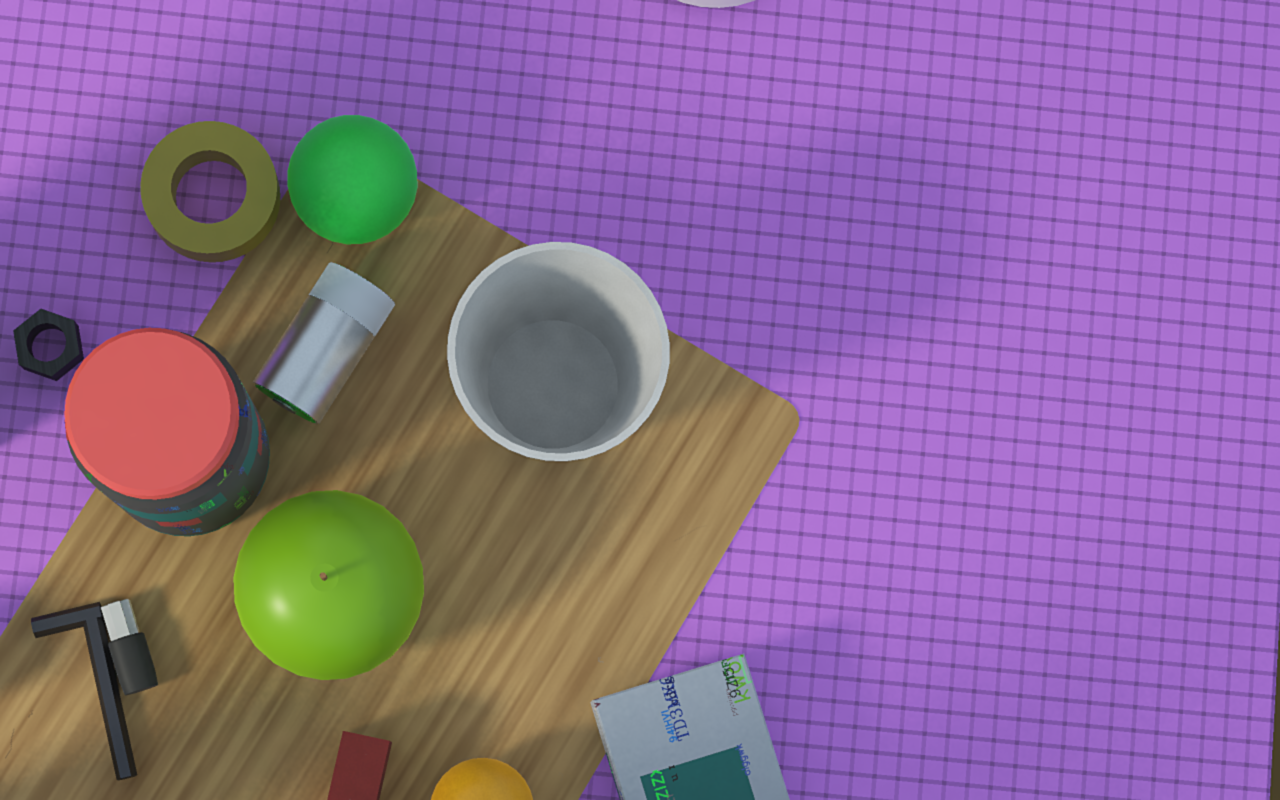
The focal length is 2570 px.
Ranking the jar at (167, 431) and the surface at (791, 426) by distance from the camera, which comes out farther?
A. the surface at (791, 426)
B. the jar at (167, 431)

A. the surface at (791, 426)

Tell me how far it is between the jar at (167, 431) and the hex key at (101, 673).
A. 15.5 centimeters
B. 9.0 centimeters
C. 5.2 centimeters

A. 15.5 centimeters

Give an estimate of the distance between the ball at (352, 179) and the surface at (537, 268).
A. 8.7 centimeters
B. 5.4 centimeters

A. 8.7 centimeters

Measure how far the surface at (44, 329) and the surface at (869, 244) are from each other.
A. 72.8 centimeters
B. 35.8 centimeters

B. 35.8 centimeters

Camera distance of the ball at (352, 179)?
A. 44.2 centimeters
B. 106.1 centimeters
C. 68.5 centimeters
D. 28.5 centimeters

B. 106.1 centimeters

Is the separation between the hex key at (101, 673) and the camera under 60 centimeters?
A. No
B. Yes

A. No

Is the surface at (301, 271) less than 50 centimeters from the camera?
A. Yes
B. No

B. No

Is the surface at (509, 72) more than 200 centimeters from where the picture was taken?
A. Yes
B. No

B. No

